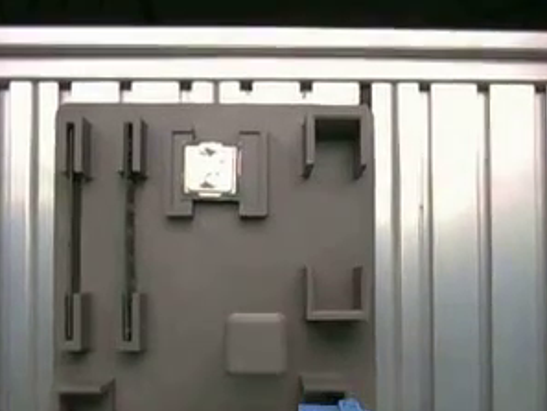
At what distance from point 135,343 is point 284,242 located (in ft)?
0.370

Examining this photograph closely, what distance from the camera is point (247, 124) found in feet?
1.566

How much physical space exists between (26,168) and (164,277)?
116 millimetres

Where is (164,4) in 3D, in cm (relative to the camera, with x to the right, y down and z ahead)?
(-19.2, -35.4, 135.1)

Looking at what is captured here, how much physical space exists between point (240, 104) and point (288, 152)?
1.73 inches

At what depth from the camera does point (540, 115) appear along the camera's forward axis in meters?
0.491

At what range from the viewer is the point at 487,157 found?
486 mm

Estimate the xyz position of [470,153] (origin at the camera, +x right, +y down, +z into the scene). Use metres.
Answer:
(0.131, -0.034, 0.486)

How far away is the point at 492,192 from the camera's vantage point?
18.98 inches

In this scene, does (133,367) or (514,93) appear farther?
(514,93)

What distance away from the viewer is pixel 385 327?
472 millimetres

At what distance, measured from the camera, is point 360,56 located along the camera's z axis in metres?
0.500

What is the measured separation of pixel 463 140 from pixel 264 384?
207 mm

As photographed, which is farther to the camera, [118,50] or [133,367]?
[118,50]

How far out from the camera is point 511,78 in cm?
49.2

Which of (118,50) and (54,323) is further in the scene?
(118,50)

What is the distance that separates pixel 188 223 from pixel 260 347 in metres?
0.158

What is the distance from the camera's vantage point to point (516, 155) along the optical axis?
0.485 meters

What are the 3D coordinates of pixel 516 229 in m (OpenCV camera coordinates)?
(0.162, 0.016, 0.479)

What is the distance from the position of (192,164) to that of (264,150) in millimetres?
46

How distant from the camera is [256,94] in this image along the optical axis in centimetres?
49.0
